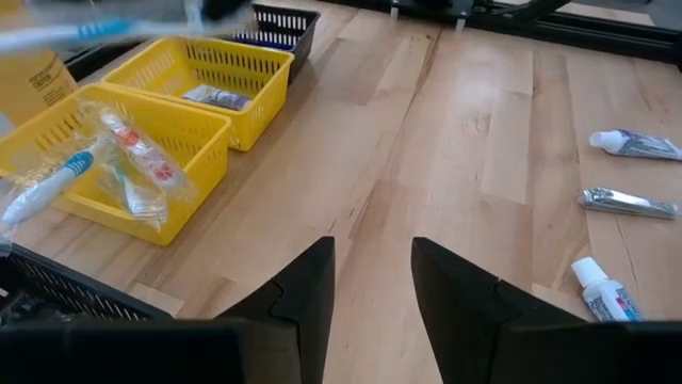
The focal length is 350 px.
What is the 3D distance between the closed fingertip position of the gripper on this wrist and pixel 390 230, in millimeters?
179

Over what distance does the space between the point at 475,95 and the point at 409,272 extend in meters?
0.266

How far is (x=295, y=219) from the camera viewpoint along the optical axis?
0.291 meters

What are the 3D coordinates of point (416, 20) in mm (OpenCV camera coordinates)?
(118, -284, 558)

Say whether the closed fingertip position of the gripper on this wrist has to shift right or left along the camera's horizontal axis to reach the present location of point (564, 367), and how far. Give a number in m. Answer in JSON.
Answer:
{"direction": "right", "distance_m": 0.018}

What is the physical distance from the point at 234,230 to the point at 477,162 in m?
0.239

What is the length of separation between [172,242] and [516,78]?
448mm

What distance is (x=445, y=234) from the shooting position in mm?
285

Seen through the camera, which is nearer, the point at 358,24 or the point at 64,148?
the point at 64,148

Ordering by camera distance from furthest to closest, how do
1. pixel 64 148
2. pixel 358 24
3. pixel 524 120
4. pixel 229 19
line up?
1. pixel 358 24
2. pixel 524 120
3. pixel 64 148
4. pixel 229 19

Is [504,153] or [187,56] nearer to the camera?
[504,153]

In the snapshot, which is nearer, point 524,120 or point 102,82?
point 102,82

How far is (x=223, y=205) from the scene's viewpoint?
0.298 meters

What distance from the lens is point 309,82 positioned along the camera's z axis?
42.8 centimetres

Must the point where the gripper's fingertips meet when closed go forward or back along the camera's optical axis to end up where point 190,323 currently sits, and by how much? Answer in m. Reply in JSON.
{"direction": "back", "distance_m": 0.073}

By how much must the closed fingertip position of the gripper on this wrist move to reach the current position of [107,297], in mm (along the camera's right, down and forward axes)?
(-142, 38, 81)

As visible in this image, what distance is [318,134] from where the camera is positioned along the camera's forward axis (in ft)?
1.191

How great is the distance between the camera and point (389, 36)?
1.701 ft

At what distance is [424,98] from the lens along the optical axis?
1.354 feet

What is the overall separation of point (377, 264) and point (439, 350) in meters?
0.181

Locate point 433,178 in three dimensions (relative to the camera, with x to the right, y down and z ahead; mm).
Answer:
(85, -16, 327)

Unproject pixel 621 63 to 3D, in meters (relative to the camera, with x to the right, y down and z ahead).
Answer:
(0.400, -0.189, 0.491)

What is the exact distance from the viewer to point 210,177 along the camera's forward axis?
0.292 metres

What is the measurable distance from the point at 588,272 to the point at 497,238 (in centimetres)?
6.6

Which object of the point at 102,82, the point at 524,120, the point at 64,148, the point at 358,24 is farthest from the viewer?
the point at 358,24

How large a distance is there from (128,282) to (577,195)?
15.18 inches

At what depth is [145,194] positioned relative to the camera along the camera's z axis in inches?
8.69
